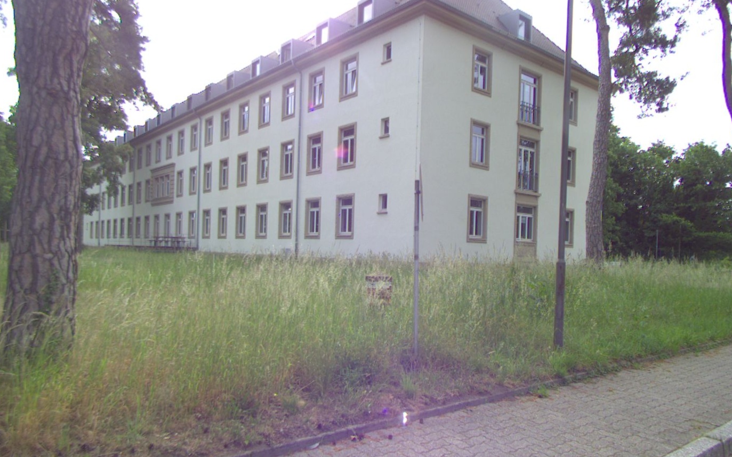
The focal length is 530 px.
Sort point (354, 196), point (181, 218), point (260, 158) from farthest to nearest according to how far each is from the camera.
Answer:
1. point (181, 218)
2. point (260, 158)
3. point (354, 196)

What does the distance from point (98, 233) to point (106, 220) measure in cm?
407

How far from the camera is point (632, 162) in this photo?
246ft

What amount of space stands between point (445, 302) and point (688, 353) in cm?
376

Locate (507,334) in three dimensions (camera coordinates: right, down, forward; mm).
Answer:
(1758, 1274, 6584)

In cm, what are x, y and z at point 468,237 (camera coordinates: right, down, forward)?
(487, 43, 2550)

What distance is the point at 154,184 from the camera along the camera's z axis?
50588 millimetres

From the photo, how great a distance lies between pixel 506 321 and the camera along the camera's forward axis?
719cm

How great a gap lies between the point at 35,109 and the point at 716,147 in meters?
78.3

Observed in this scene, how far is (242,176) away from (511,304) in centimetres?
3204

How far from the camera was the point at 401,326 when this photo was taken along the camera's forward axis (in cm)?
567

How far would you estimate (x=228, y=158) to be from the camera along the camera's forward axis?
3812cm

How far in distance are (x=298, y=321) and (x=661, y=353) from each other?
208 inches

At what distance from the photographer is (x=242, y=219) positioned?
1435 inches

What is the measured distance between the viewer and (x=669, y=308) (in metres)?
9.54

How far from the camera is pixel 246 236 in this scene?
117 ft

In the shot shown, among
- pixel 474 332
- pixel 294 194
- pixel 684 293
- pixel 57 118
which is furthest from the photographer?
pixel 294 194

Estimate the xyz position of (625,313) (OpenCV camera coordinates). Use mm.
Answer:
(4150, 1312, 8568)

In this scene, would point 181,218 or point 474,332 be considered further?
point 181,218

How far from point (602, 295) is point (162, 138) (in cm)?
4768

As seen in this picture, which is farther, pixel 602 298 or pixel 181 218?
pixel 181 218

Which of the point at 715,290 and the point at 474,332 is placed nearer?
the point at 474,332

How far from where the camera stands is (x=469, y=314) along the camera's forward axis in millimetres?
7021
